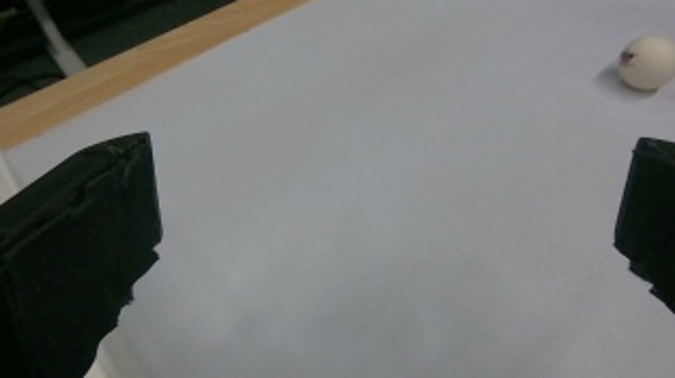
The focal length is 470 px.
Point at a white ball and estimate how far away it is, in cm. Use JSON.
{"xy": [650, 59], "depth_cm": 33.3}
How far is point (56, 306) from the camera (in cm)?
6.4
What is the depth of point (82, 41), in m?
1.700
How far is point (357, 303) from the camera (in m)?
0.247
